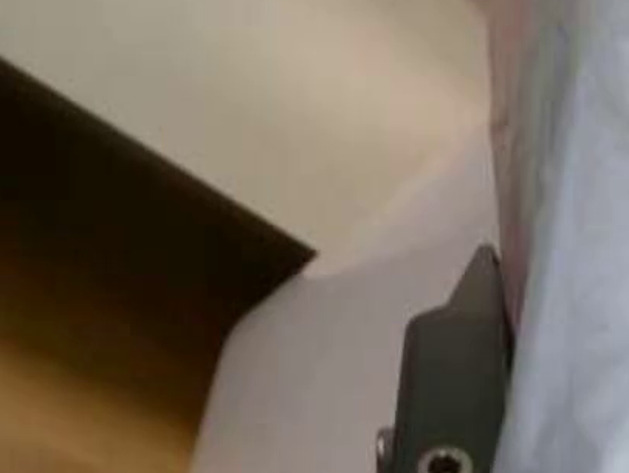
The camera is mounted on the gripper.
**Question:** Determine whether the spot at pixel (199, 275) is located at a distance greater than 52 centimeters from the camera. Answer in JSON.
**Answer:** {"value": true}

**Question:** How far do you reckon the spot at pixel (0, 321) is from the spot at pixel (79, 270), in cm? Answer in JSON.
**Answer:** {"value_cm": 7}

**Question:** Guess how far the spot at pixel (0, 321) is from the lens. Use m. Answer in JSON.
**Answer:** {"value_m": 0.54}

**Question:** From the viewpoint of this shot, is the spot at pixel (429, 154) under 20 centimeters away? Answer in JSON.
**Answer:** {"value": false}

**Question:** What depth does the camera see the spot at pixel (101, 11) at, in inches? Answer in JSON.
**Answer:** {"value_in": 14}

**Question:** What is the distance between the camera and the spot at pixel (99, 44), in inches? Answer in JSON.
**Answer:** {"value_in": 14}

